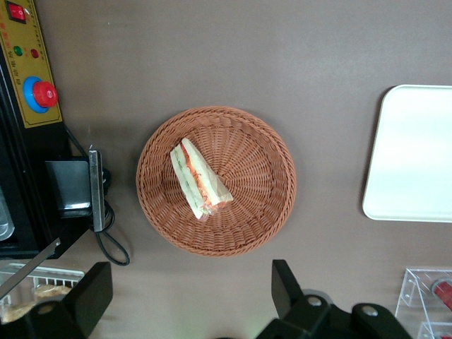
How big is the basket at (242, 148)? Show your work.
Actual size ≈ 28.9 cm
Edge pixels: (136, 181), (295, 181)
Size in pixels = 295 - 136 = 159 px
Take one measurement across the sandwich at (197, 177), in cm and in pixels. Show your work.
Actual size ≈ 6.0 cm
Edge pixels: (182, 189), (210, 168)
Size in pixels = √((210 - 182)² + (189 - 168)²) = 35 px
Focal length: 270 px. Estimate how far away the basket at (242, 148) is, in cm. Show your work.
Depth = focal length × actual size / size in pixels = 270 × 28.9 / 159 = 49.1 cm
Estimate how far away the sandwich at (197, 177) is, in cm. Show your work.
Depth = focal length × actual size / size in pixels = 270 × 6.0 / 35 = 46.3 cm
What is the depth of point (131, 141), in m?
0.538
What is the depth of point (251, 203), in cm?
55.5
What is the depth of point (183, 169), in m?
0.477
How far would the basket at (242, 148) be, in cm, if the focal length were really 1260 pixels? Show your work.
Depth = focal length × actual size / size in pixels = 1260 × 28.9 / 159 = 229.0 cm
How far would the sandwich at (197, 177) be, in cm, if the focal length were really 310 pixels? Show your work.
Depth = focal length × actual size / size in pixels = 310 × 6.0 / 35 = 53.1 cm
